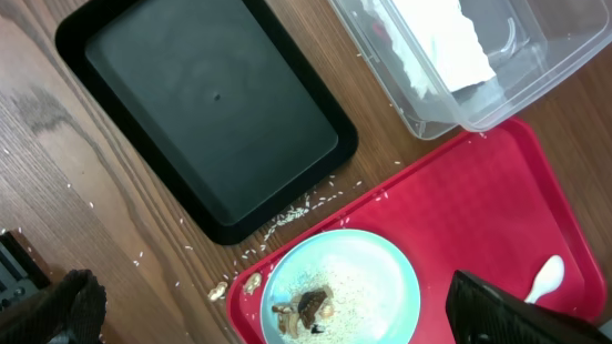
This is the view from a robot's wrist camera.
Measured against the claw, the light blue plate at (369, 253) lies right.
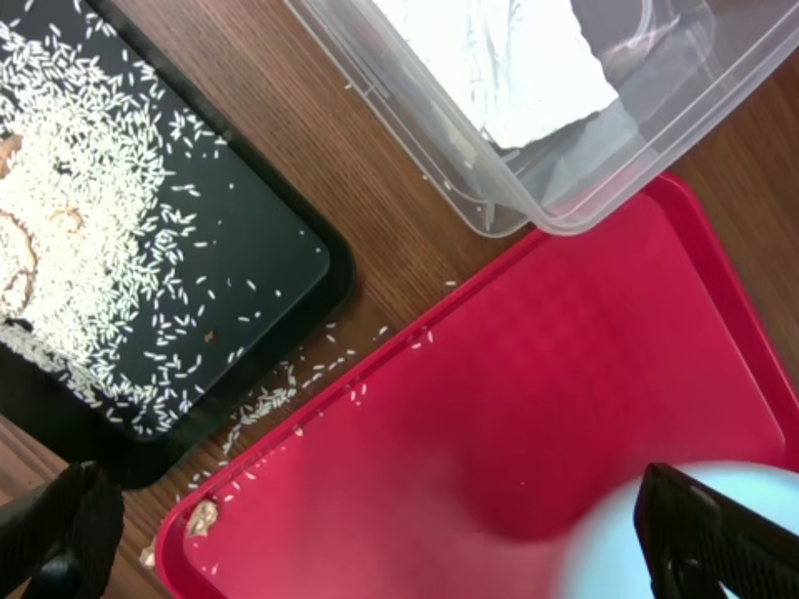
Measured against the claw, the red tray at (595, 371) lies right.
